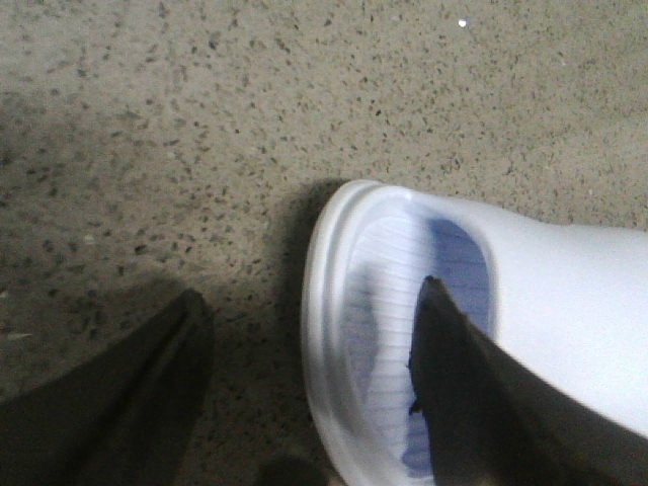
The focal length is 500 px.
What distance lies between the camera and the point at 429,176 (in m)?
0.190

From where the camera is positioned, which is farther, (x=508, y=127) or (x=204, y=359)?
(x=508, y=127)

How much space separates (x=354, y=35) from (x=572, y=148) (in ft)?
0.448

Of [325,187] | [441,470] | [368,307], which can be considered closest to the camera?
[441,470]

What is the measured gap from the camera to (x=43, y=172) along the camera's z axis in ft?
0.386

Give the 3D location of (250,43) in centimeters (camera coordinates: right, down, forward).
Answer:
(-2.3, -5.5, 15.6)

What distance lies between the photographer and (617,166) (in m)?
0.274

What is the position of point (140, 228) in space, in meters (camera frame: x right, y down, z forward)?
(-0.047, 0.002, 0.128)

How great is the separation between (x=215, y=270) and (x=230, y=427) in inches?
1.63

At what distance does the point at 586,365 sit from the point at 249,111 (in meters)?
0.123

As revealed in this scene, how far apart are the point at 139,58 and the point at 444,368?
0.111 meters

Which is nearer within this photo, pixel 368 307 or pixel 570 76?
pixel 368 307

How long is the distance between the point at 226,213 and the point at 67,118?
0.046m

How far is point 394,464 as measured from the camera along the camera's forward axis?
0.131 metres

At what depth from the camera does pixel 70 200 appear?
0.393 ft

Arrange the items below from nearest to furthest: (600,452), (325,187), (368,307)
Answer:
(600,452) → (368,307) → (325,187)

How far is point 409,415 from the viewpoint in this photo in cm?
14.1

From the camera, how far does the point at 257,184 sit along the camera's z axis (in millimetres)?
149

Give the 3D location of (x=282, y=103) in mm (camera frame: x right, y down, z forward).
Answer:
(-13, -37, 159)

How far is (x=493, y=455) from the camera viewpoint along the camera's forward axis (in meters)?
0.081

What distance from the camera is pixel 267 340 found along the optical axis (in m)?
0.142

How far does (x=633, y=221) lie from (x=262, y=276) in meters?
0.227

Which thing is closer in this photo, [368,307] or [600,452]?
[600,452]
